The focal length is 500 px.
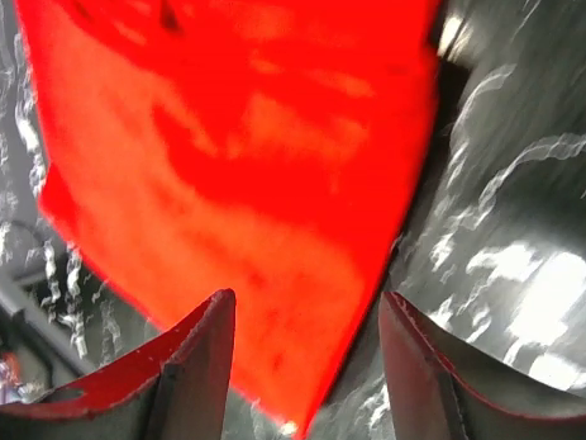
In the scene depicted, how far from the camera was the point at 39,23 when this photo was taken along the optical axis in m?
0.276

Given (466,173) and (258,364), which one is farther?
(258,364)

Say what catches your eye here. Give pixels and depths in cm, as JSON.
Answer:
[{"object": "red t-shirt", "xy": [243, 118], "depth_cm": 21.2}]

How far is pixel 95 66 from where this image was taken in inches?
10.15

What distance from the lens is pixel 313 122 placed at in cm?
19.3

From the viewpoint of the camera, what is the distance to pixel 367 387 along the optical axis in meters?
0.237

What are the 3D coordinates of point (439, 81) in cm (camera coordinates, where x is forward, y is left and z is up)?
(17.3, -5.1, 4.8)

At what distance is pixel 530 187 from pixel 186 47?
0.494ft

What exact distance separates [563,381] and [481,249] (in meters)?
0.057

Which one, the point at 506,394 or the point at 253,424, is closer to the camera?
the point at 506,394

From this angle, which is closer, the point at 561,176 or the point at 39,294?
the point at 561,176

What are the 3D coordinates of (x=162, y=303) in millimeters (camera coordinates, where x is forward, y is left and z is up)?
(289, 75, -49)

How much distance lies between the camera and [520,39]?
0.154m

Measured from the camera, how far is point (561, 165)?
157 millimetres

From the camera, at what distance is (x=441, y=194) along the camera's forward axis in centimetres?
18.5

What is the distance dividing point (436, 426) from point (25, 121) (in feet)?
1.218

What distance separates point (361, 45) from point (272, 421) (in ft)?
0.720

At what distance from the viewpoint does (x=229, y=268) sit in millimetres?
242
